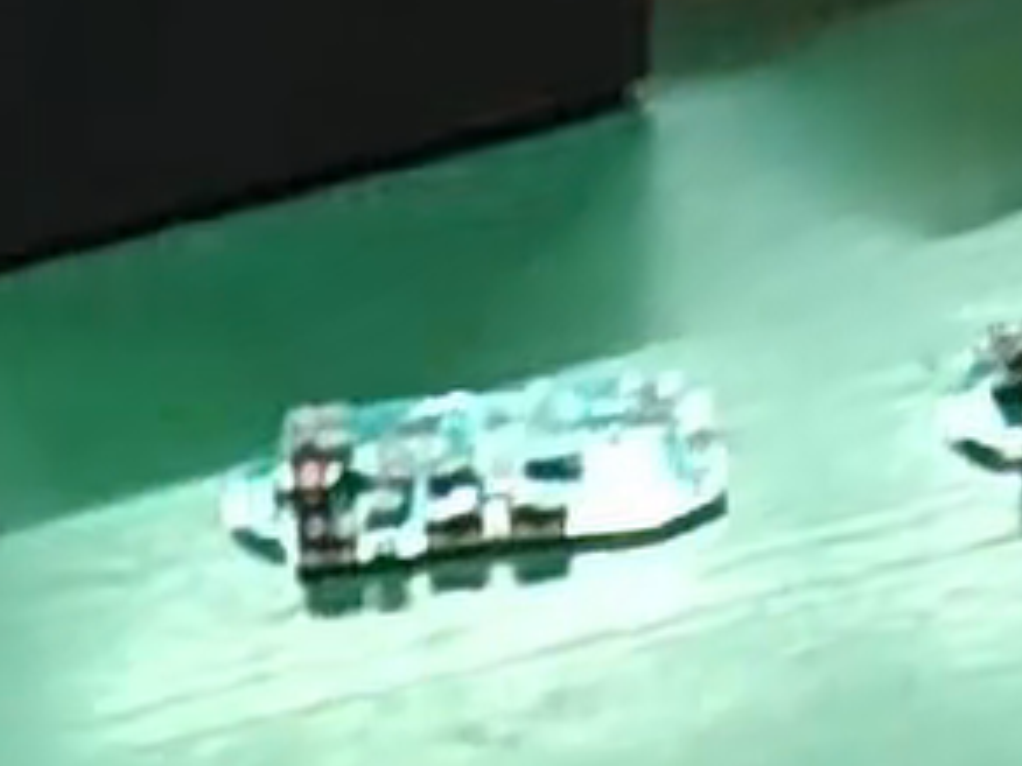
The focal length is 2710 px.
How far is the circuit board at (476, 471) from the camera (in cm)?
55.3
